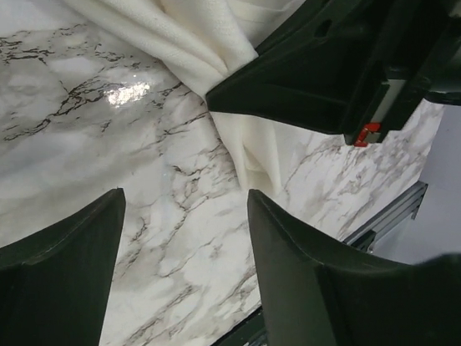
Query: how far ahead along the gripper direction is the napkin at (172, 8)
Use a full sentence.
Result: Only counting the approach direction, the napkin at (172, 8) is forward of the fingertip plane by 0.072 m.
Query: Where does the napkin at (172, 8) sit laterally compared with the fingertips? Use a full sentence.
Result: The TCP must translate sideways to align with the napkin at (172, 8), by 0.006 m left.
